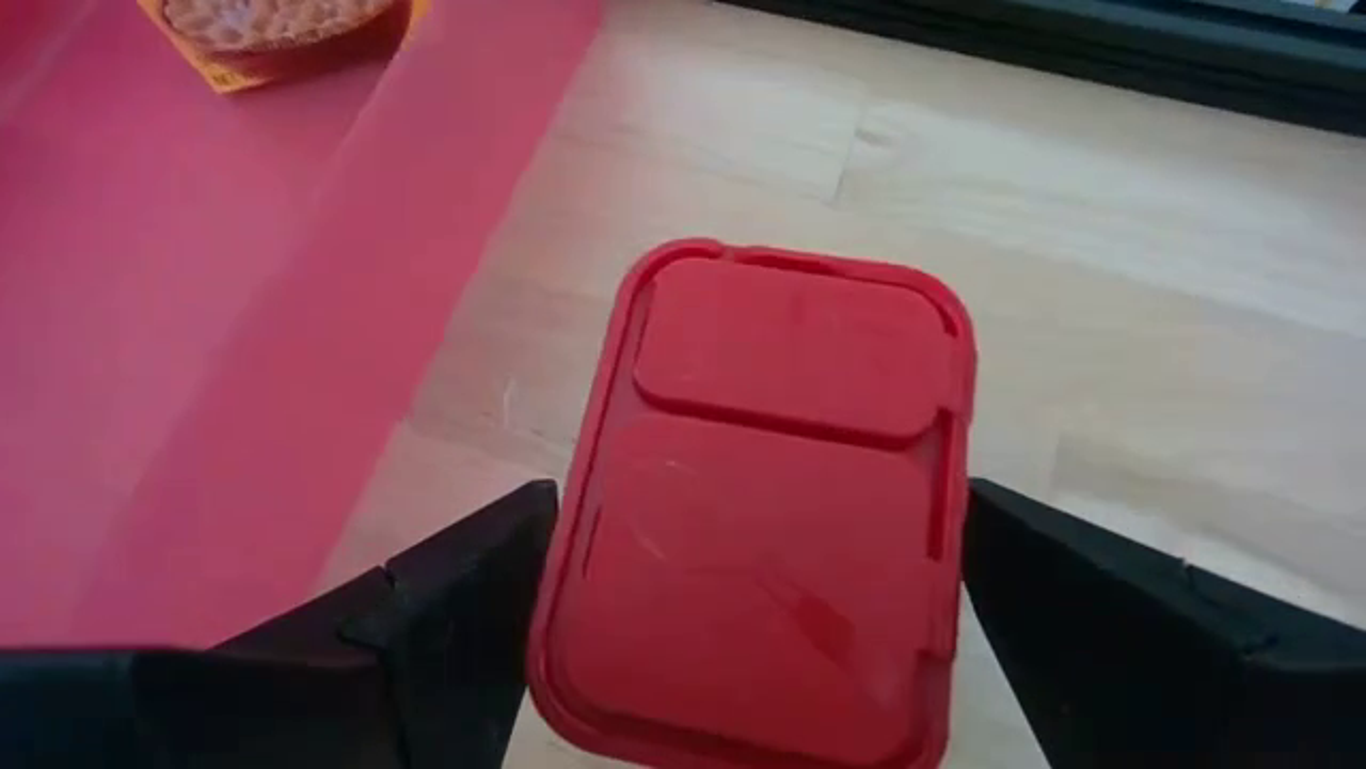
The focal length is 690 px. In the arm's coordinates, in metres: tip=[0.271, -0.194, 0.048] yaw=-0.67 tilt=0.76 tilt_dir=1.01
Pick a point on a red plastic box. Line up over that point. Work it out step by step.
Red plastic box: pixel (748, 629)
Where the gripper would land: (754, 504)
Offset right in the image ≈ -0.001 m
Offset up in the image ≈ -0.020 m
Image right, in the arm's axes = (cos(yaw), sin(yaw)) = (cos(-0.67), sin(-0.67)) = (0.784, -0.621)
Image up, in the arm's axes = (-sin(yaw), cos(yaw)) = (0.621, 0.784)
Move = offset right · image right + offset up · image up = -0.001 · (0.784, -0.621) + (-0.020) · (0.621, 0.784) = (-0.013, -0.015) m
Target = tip + move = (0.271, -0.194) + (-0.013, -0.015) = (0.258, -0.209) m
Length of the move = √((-0.013)² + (-0.015)²) = 0.01985 m
Lined up to begin with (within 0.02 m)? 0.01985 < 0.02, so yes
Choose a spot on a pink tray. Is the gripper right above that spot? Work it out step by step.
Pink tray: pixel (244, 233)
Where the gripper would land: (754, 504)
Offset right in the image ≈ -0.146 m
Offset up in the image ≈ 0.094 m
Image right, in the arm's axes = (cos(yaw), sin(yaw)) = (cos(-0.67), sin(-0.67)) = (0.784, -0.621)
Image up, in the arm's axes = (-sin(yaw), cos(yaw)) = (0.621, 0.784)
Move = offset right · image right + offset up · image up = -0.146 · (0.784, -0.621) + 0.094 · (0.621, 0.784) = (-0.056, 0.164) m
Target = tip + move = (0.271, -0.194) + (-0.056, 0.164) = (0.215, -0.030) m
Length of the move = √((-0.056)² + 0.164²) = 0.173 m
Lined up (within 0.02 m)? 0.173 ≥ 0.02, so no
